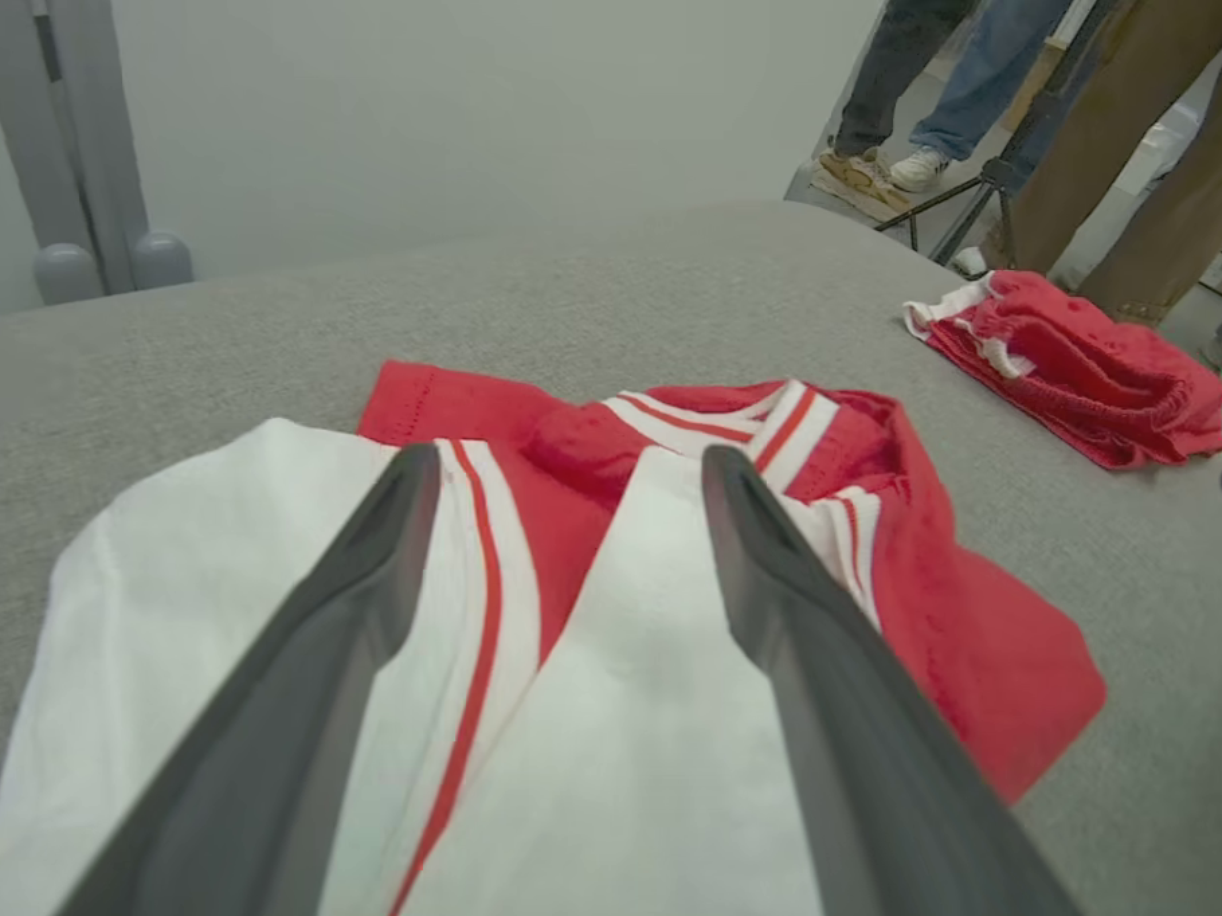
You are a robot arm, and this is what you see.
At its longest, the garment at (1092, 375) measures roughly 0.155 meters.
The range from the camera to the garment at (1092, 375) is 0.332 meters.
